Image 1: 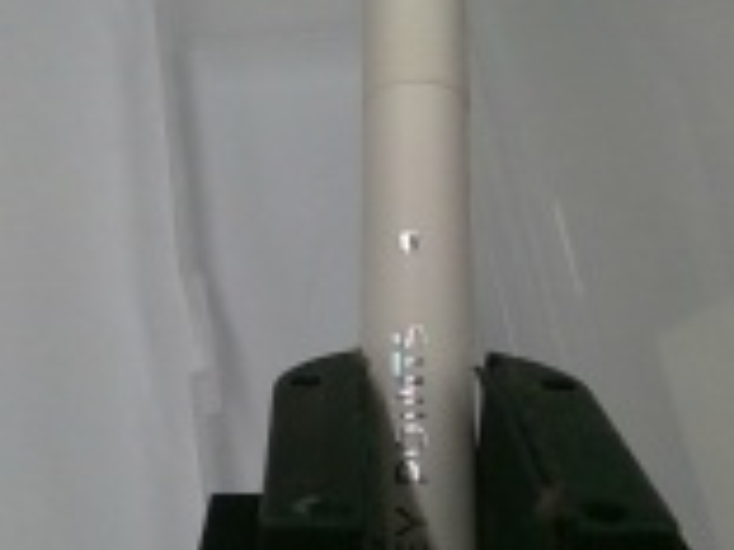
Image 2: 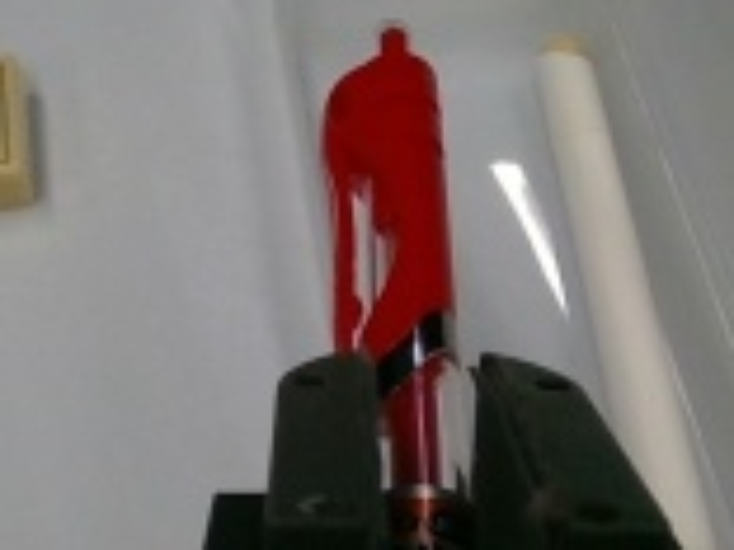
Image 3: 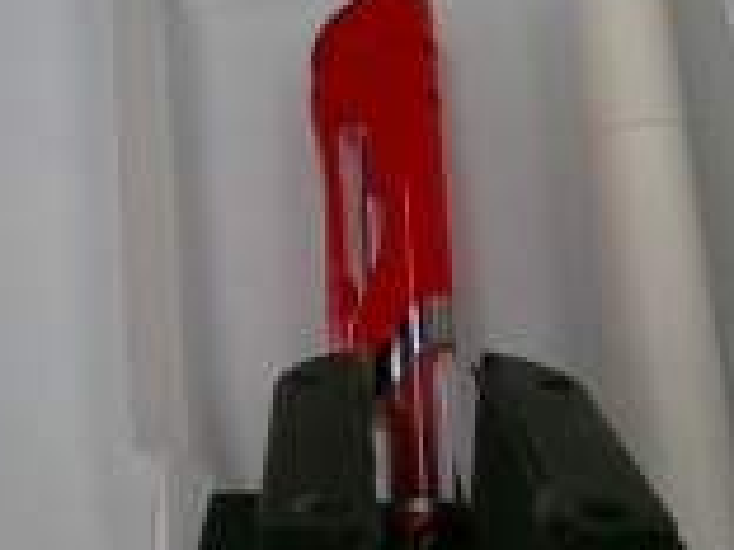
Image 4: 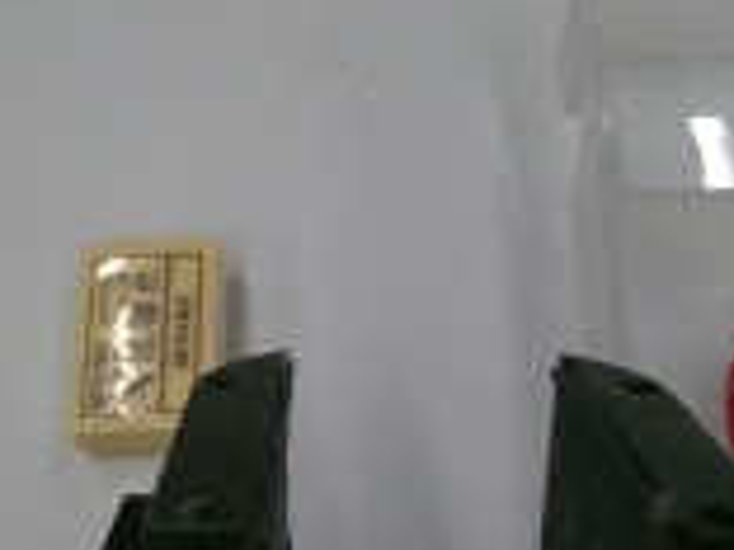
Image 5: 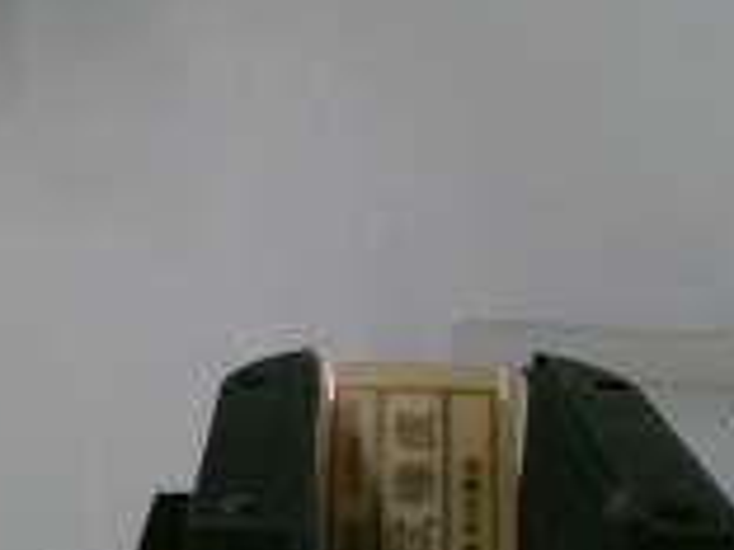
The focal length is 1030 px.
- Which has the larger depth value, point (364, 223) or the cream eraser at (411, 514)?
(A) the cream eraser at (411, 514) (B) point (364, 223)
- B
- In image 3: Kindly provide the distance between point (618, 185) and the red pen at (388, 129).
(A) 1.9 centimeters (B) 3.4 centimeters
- B
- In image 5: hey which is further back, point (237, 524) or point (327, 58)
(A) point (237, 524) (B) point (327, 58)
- B
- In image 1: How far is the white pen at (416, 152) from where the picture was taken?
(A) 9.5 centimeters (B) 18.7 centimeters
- A
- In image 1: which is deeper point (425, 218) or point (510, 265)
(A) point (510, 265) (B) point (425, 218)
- A
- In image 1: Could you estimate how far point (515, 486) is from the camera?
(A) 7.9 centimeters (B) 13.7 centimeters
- A
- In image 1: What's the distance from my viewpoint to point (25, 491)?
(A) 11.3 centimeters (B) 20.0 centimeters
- B
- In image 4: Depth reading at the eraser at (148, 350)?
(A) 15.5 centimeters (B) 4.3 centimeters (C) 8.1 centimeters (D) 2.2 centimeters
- A
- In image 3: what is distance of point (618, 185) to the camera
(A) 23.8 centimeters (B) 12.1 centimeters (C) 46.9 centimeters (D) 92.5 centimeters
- B
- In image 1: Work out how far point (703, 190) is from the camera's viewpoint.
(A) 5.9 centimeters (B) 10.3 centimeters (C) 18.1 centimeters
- C
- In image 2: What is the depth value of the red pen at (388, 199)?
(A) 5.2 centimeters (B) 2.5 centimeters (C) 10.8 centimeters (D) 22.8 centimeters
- C
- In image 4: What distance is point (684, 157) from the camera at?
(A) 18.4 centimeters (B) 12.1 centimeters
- A
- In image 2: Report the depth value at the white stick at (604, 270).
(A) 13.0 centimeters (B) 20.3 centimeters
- B
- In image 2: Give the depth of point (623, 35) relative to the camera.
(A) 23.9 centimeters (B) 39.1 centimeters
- A
